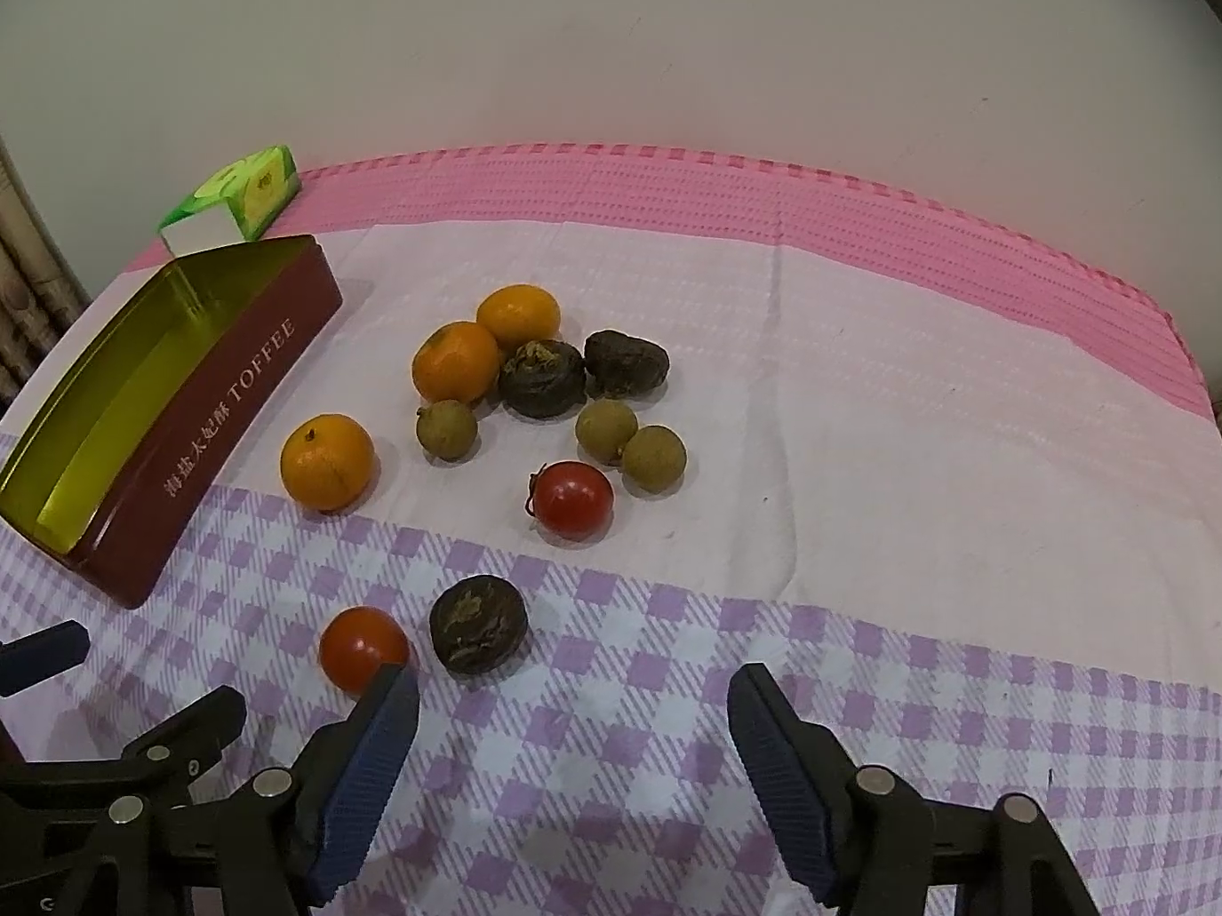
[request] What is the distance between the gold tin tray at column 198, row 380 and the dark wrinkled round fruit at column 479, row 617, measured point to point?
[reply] Around 7.5 inches.
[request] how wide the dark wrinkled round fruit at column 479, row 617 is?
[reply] Around 1.3 inches.
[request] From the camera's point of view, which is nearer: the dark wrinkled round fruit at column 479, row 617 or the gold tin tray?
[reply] The dark wrinkled round fruit.
